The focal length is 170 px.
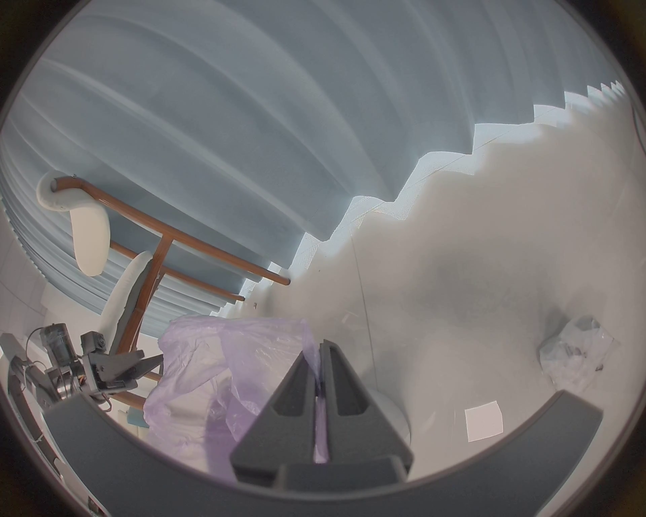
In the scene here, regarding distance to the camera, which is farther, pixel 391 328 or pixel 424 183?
pixel 424 183

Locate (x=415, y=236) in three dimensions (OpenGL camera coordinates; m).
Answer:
(0.204, 0.051, -0.353)

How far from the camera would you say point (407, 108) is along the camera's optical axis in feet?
0.92

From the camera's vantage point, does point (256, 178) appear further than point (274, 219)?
No

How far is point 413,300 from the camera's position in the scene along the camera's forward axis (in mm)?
300

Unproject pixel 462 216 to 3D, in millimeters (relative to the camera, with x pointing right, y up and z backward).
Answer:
(285, 87, -290)

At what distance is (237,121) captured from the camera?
0.26m

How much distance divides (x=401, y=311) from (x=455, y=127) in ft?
1.33

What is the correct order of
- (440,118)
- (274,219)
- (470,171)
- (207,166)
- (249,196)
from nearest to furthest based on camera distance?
(440,118)
(470,171)
(207,166)
(249,196)
(274,219)

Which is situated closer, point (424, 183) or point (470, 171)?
point (470, 171)

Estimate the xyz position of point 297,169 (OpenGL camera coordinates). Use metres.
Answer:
(-0.056, 0.206, -0.370)

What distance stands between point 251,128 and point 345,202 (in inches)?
11.91

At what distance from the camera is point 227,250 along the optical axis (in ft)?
1.62

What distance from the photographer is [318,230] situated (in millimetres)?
465

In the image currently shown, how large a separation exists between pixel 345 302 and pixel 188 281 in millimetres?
634

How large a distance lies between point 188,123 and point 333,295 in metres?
0.49

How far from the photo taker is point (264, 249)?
51.6 centimetres

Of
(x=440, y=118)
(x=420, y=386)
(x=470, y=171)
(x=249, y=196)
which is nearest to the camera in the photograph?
(x=420, y=386)

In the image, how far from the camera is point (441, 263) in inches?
11.38

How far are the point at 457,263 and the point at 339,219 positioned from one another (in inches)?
12.49

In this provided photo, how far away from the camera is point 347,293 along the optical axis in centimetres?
41.6

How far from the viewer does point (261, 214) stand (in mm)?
480

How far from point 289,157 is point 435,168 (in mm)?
376
